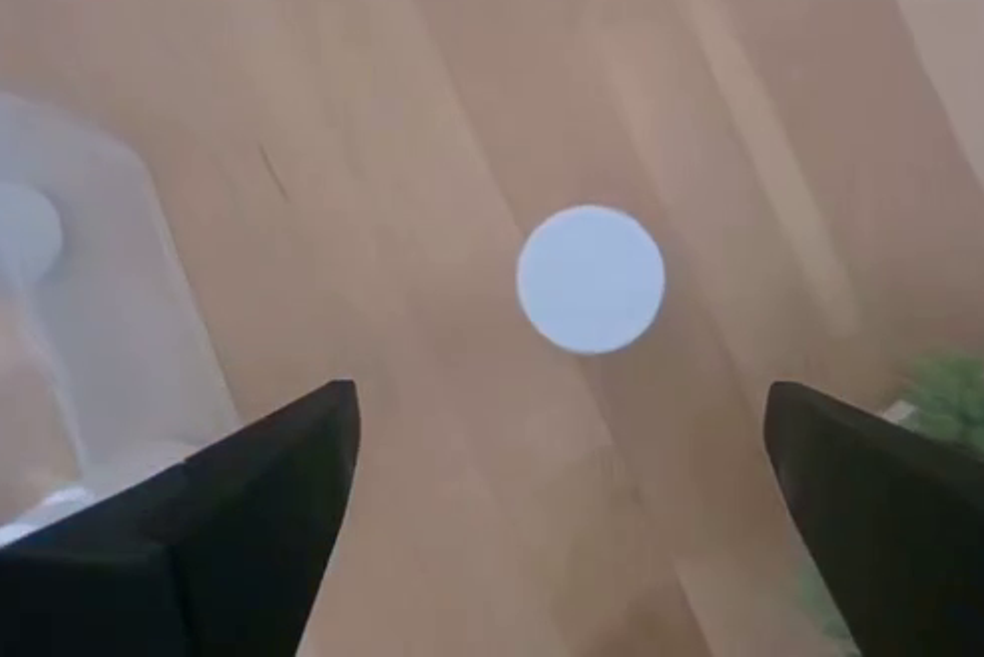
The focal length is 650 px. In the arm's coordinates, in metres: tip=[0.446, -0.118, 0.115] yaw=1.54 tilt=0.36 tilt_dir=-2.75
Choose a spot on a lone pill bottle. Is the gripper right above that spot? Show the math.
Lone pill bottle: at (593, 278)
Where the gripper would land: (579, 340)
Offset right in the picture ~ 0.004 m
Offset up in the picture ~ 0.021 m
Picture right, in the arm's axes = (cos(yaw), sin(yaw)) = (cos(1.54), sin(1.54)) = (0.031, 1.000)
Picture up, in the arm's axes = (-sin(yaw), cos(yaw)) = (-1.000, 0.031)
Move = offset right * picture right + offset up * picture up = 0.004 * (0.031, 1.000) + 0.021 * (-1.000, 0.031) = (-0.021, 0.005) m
Goal = tip + move = (0.446, -0.118) + (-0.021, 0.005) = (0.425, -0.113) m
Length of the move = sqrt((-0.021)**2 + 0.005**2) = 0.022 m
Lined up (within 0.02 m)? 0.022 >= 0.02, so no
